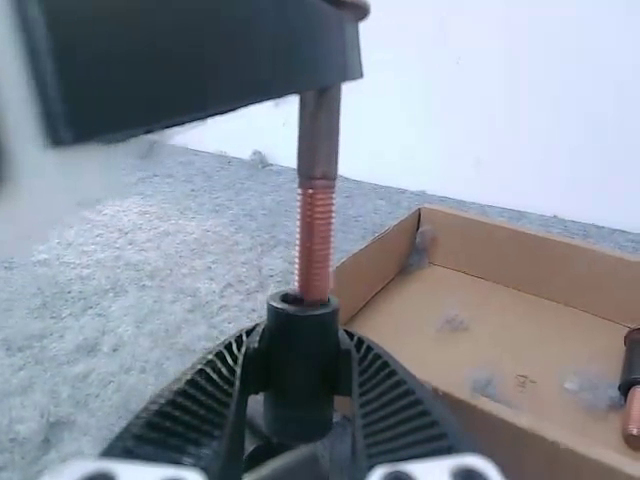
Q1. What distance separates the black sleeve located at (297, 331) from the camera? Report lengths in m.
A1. 0.112 m.

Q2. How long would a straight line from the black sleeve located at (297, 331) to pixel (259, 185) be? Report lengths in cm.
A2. 37.1 cm.

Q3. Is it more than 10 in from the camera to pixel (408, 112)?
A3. Yes.

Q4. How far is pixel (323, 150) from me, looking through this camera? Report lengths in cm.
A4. 10.4 cm.

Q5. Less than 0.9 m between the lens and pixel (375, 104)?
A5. Yes.

